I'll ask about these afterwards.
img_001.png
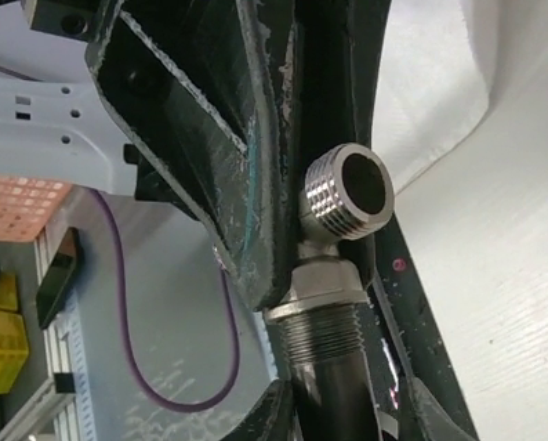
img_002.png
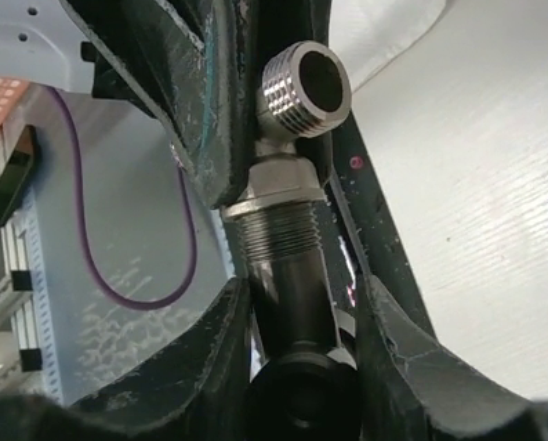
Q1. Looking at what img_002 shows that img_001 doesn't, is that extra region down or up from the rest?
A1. down

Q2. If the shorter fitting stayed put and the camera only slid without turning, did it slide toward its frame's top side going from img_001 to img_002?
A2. no

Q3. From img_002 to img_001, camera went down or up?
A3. up

